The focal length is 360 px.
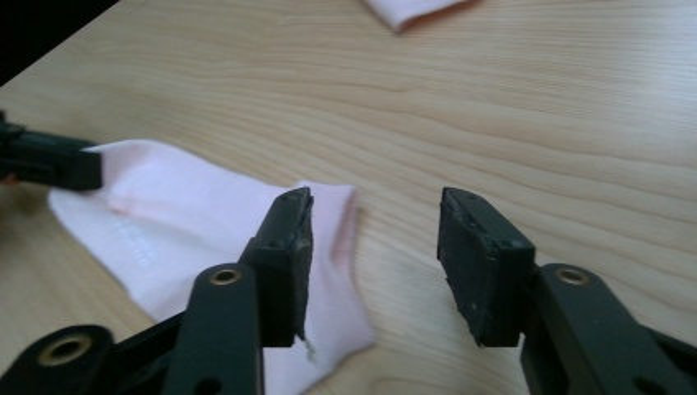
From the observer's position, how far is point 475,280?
0.078 m

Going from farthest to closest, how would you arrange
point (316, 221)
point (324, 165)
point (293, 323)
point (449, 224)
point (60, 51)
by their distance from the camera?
1. point (60, 51)
2. point (324, 165)
3. point (316, 221)
4. point (449, 224)
5. point (293, 323)

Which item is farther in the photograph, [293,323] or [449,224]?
[449,224]

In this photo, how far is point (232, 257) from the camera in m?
0.154

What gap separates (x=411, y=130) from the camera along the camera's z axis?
0.561ft

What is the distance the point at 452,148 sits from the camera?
15.7 centimetres

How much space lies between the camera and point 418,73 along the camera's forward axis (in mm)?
195

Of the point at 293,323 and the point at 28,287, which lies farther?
the point at 28,287

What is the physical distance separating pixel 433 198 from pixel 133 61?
1.055 feet

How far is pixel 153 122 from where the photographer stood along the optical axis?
250 millimetres

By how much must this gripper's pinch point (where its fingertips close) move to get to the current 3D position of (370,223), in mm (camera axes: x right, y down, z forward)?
(1, 4, 35)

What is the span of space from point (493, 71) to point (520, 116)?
3.4cm

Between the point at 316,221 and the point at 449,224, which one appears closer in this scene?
the point at 449,224

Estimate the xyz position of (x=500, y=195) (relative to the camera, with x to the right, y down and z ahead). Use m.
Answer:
(0.059, -0.001, 0.137)

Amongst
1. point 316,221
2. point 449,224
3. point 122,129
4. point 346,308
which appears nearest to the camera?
point 449,224

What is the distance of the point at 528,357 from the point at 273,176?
14.0 cm

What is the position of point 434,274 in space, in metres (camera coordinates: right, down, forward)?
(0.031, 0.027, 0.127)

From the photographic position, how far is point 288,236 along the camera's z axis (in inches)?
2.76

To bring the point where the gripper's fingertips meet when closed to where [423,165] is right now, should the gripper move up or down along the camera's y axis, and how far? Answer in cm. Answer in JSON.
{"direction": "up", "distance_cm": 2.0}

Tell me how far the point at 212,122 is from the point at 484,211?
192 mm

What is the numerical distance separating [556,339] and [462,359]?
57 millimetres

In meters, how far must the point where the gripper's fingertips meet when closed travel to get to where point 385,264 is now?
0.030

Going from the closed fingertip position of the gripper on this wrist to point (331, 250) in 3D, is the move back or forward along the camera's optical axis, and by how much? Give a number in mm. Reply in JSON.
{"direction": "forward", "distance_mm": 28}

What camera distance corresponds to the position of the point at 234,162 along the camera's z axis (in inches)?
7.75

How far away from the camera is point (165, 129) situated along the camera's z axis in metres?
0.241

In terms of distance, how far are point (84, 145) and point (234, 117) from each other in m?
0.083

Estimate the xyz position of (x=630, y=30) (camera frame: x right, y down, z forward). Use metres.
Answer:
(0.133, -0.079, 0.168)
